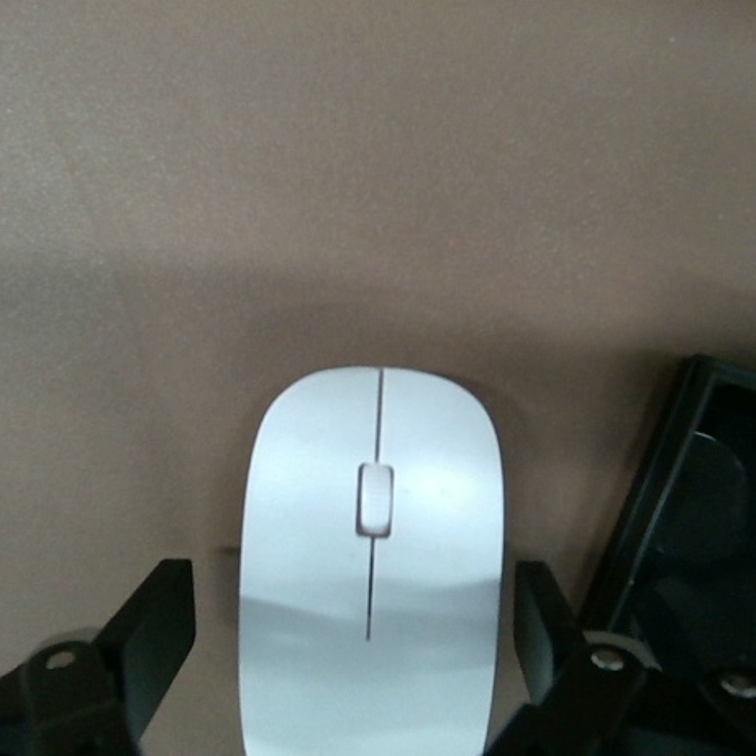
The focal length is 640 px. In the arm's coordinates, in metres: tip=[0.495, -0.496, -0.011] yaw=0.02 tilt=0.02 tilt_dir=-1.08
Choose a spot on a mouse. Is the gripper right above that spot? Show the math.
Mouse: at (371, 551)
Going straight down, the gripper lands at: (354, 609)
Error right in the image ≈ 0.007 m
Error up in the image ≈ 0.028 m
Image right, in the arm's axes = (cos(yaw), sin(yaw)) = (cos(0.02), sin(0.02)) = (1.000, 0.020)
Image up, in the arm's axes = (-sin(yaw), cos(yaw)) = (-0.020, 1.000)
Move = error right × image right + error up × image up = 0.007 × (1.000, 0.020) + 0.028 × (-0.020, 1.000) = (0.006, 0.028) m
New position = tip + move = (0.495, -0.496) + (0.006, 0.028) = (0.501, -0.468) m
Distance to move = √(0.006² + 0.028²) = 0.029 m
Lined up (within 0.02 m)? 0.029 ≥ 0.02, so no
